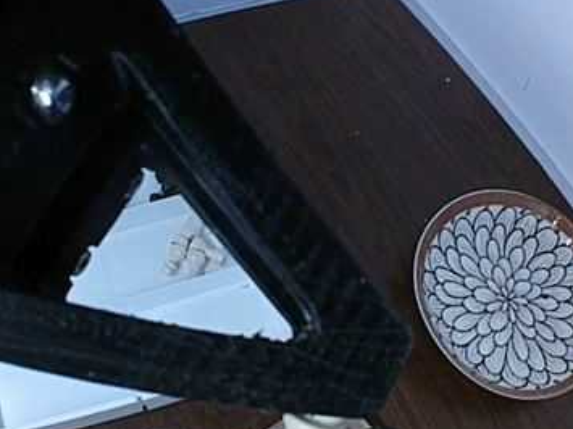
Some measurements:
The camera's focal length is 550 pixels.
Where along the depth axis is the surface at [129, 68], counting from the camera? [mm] Estimated at 72 mm.
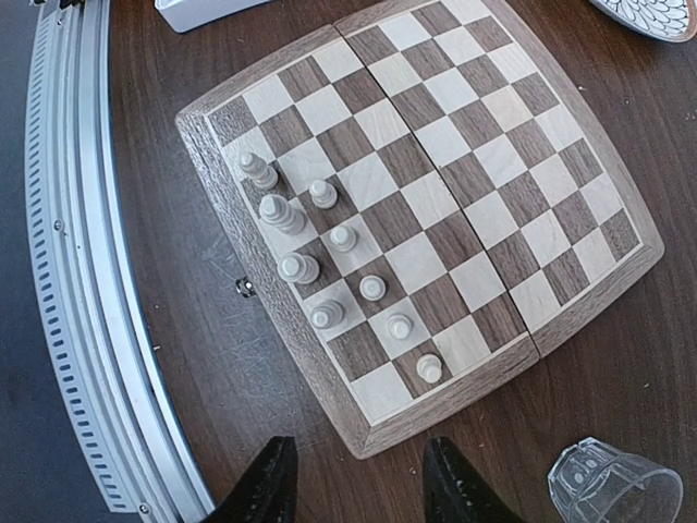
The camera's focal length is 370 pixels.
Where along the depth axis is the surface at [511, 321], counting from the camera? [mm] Estimated at 224 mm.
